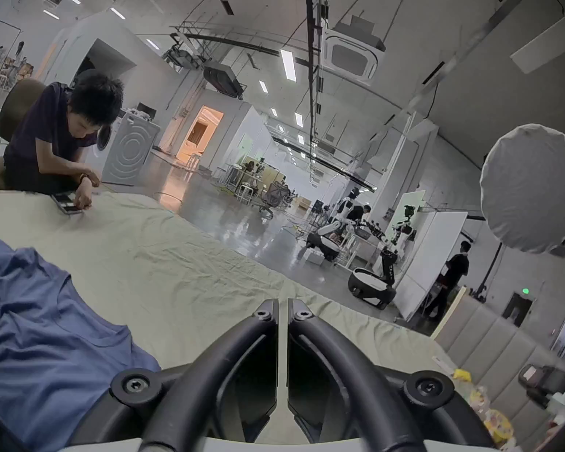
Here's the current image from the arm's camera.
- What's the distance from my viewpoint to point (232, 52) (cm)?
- 527.3 centimeters.
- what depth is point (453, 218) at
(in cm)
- 236.4 centimeters.
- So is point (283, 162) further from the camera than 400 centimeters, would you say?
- Yes.
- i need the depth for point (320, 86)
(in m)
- 6.034 meters.
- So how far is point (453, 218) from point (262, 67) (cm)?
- 708.6 centimeters.
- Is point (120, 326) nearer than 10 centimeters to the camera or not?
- No.
